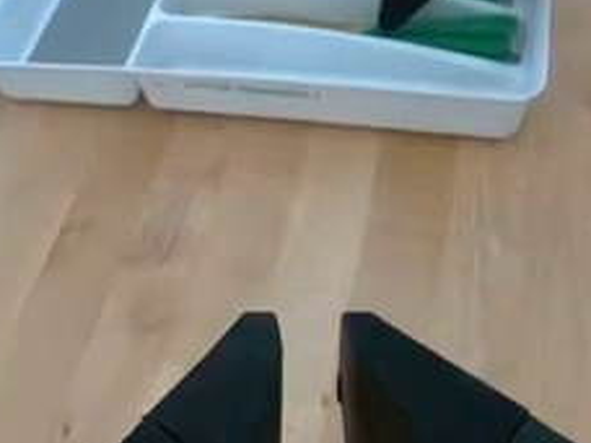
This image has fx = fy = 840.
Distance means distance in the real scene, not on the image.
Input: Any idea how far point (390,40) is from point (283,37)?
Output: 7.5 centimeters.
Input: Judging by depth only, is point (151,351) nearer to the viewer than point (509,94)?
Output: Yes.
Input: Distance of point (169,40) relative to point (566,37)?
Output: 27.6 centimeters.
